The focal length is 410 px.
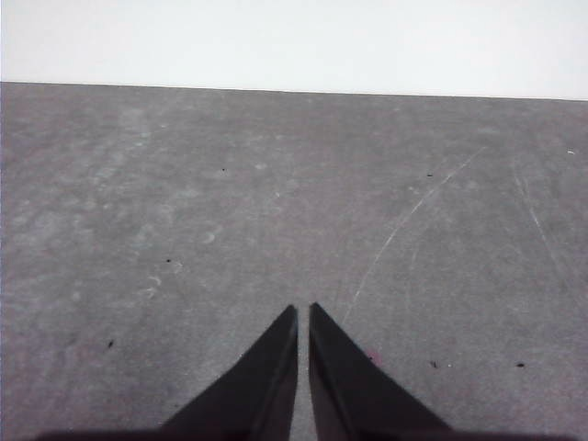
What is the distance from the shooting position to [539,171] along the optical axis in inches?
18.81

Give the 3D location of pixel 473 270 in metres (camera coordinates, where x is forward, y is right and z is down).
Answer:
(0.327, 0.135, 0.040)

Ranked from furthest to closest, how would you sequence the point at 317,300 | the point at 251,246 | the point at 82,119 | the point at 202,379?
the point at 82,119 → the point at 251,246 → the point at 317,300 → the point at 202,379

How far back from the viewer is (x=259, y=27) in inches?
24.98

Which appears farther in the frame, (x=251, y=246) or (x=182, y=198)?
(x=182, y=198)

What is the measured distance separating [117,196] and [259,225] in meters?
0.146

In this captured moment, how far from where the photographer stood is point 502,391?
238 millimetres

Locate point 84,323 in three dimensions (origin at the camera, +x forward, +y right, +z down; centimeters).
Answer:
(26.7, -13.9, 6.7)

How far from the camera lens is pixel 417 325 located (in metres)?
0.277

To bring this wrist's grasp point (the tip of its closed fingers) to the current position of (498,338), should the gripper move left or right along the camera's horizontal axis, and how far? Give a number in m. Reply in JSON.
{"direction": "right", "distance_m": 0.127}

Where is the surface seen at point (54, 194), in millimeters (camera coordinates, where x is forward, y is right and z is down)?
(398, -236, -24)

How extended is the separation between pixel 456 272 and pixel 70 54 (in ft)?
2.165

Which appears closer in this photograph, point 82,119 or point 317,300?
point 317,300

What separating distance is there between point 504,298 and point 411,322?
0.078 meters

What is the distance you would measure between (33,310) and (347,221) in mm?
249

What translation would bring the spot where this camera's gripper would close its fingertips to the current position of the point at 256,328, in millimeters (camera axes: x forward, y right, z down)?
(146, -30, 41)

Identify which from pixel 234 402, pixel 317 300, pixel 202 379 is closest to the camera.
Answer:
pixel 234 402

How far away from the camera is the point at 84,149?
0.481m

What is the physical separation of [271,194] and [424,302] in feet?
0.614

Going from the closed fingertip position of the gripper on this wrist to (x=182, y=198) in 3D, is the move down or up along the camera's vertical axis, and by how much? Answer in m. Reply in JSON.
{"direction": "up", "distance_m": 0.049}

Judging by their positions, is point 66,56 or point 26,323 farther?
point 66,56

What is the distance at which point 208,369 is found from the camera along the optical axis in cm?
24.2

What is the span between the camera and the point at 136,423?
21.4cm

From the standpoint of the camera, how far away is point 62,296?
287mm

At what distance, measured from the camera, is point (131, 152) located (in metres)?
0.479

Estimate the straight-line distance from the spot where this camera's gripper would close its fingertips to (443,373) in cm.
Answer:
16.1

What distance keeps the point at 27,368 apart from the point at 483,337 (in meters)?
0.278
